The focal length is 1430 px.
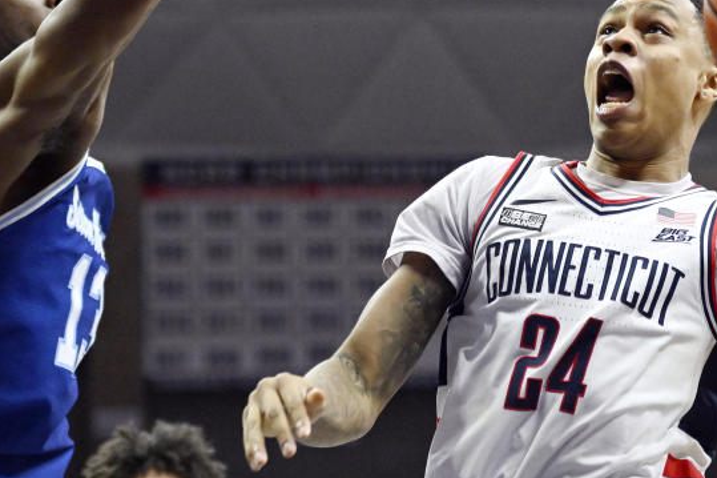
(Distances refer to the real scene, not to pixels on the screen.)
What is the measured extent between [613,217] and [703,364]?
398mm

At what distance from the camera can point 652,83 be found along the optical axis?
3352 mm

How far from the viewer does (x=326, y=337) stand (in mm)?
15316

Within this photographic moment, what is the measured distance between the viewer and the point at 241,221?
15132 millimetres

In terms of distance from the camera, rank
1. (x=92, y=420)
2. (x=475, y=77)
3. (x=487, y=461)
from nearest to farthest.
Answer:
1. (x=487, y=461)
2. (x=92, y=420)
3. (x=475, y=77)

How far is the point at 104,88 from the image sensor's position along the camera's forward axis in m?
3.20

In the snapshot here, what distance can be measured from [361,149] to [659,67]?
13.4 m

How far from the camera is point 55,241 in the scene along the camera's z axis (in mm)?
3150

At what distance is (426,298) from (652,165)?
2.11 ft

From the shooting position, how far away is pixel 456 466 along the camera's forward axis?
3095 mm

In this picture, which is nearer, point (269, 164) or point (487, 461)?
point (487, 461)

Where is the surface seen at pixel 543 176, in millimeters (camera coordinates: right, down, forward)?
(441, -149, 3411)

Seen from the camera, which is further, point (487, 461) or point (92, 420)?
point (92, 420)

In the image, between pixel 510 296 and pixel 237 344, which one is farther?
pixel 237 344

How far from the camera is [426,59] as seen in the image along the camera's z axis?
1693 cm

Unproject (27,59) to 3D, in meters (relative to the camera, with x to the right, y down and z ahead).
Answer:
(-0.68, -0.37, 2.98)

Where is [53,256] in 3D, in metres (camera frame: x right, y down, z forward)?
(-0.67, 0.04, 3.14)

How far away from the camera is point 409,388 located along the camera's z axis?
1669 cm

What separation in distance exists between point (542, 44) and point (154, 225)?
5.12 meters

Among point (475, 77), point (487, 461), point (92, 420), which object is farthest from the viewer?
point (475, 77)

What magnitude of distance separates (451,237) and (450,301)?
0.16 meters

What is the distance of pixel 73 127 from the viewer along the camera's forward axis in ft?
10.4

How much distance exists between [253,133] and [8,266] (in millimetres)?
13762
